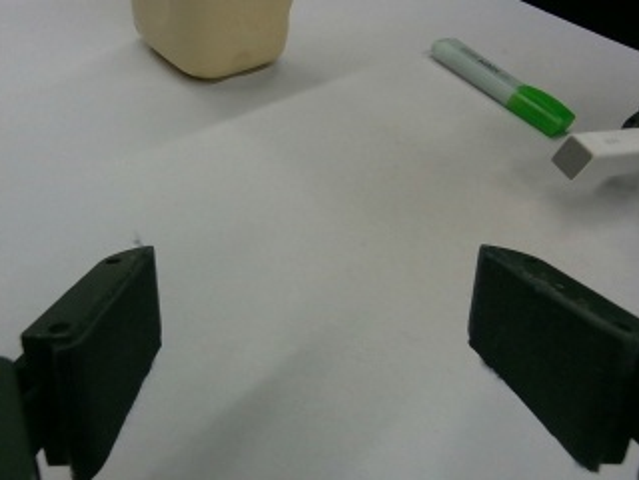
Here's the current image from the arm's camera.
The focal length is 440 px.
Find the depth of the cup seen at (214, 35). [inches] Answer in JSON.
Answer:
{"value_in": 9.6}
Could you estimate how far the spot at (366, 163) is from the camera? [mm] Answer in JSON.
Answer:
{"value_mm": 251}
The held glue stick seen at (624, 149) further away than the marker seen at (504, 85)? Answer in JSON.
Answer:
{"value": false}
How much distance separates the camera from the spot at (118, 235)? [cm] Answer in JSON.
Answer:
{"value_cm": 17.9}
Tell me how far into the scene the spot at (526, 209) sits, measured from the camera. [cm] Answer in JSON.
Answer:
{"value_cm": 25.4}
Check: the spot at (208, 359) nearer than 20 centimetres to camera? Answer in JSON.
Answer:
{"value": true}
